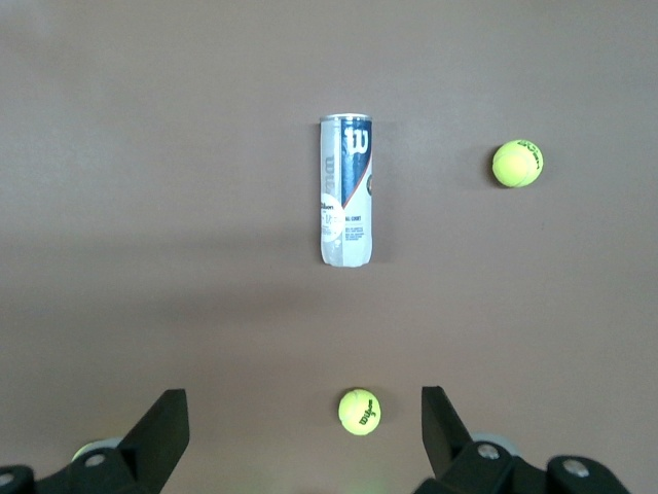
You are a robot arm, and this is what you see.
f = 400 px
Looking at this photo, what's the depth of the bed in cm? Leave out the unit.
Not visible.
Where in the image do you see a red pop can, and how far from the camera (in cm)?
No red pop can in this image.
How far off is the point at (39, 282) from whoever took this picture in cm? Leave out the unit.
64.9
distance camera the point at (203, 95)
(in cm) Leave out the unit.
59.4
